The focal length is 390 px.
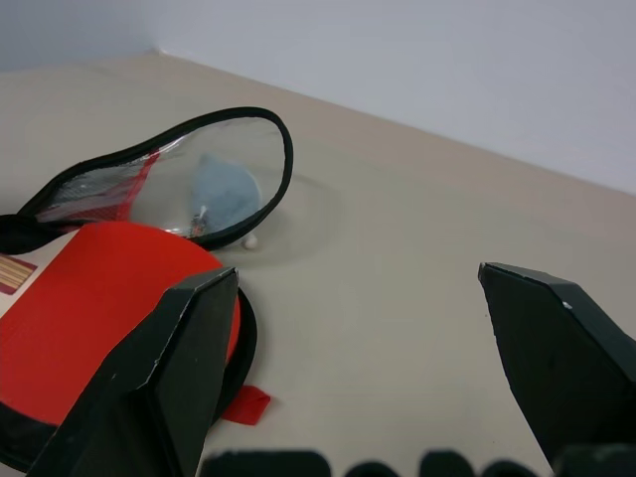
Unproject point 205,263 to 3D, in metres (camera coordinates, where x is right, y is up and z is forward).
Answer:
(-0.083, -0.020, 0.302)

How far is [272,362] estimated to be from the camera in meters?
0.281

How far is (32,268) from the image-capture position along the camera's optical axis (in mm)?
270

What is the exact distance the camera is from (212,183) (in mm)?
353

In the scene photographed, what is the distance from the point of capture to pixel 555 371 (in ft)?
0.232

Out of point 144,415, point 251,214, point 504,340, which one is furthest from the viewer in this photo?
point 251,214

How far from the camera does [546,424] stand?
7.4cm

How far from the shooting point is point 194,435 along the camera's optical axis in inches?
2.77

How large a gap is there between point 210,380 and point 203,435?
0.010m

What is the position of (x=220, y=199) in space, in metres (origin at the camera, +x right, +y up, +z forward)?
(-0.082, 0.034, 0.344)

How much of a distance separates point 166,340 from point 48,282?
252 mm

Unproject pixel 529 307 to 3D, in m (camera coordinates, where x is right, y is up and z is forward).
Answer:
(0.044, -0.014, 0.079)

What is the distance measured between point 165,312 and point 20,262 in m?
0.271

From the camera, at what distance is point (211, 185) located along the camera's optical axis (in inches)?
13.84

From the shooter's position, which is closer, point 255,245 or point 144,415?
point 144,415

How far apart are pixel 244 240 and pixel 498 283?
0.300 meters

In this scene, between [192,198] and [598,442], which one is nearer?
[598,442]

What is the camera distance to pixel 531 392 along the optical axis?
7.8 cm

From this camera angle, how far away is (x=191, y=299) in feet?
0.240

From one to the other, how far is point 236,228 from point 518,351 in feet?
0.851

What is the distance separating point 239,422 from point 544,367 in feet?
0.691

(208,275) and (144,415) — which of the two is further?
(208,275)

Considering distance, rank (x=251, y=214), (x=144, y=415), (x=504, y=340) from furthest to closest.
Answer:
(x=251, y=214) → (x=504, y=340) → (x=144, y=415)
